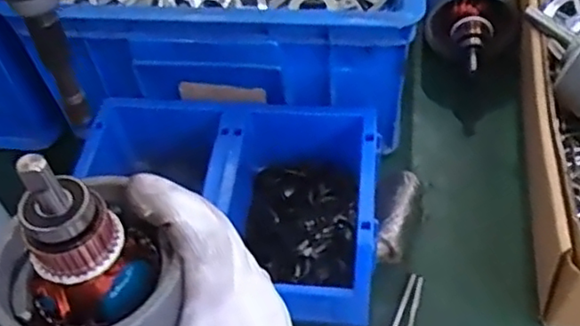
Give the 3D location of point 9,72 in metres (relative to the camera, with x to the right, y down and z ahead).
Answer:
(-0.231, -0.075, 0.530)

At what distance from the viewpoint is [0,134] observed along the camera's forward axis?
1.925 ft

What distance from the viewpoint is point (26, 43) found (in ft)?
1.643

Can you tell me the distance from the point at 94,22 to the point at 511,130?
0.351 m

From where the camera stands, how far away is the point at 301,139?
50.0 cm

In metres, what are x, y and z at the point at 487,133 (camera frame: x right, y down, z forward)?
(0.171, -0.025, 0.553)

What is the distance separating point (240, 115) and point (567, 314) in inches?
10.58

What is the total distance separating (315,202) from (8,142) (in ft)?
0.980

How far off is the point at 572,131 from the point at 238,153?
260 mm

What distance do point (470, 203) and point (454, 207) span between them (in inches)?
0.51

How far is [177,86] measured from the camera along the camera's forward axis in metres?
0.512

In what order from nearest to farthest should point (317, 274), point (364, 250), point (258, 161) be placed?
point (364, 250)
point (317, 274)
point (258, 161)

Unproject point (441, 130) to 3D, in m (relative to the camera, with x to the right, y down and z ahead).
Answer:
(0.134, -0.029, 0.563)

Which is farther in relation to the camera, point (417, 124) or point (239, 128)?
point (417, 124)

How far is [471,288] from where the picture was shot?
0.462 meters

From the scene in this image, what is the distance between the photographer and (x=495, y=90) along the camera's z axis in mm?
575

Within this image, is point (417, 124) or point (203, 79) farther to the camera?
point (417, 124)

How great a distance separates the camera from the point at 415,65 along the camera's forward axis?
1.973 ft

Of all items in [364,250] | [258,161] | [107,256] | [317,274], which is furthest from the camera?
[258,161]

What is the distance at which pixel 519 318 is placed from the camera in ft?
1.456

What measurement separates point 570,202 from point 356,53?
0.175 meters

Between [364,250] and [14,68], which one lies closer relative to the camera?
[364,250]

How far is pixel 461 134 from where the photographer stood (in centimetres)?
55.7
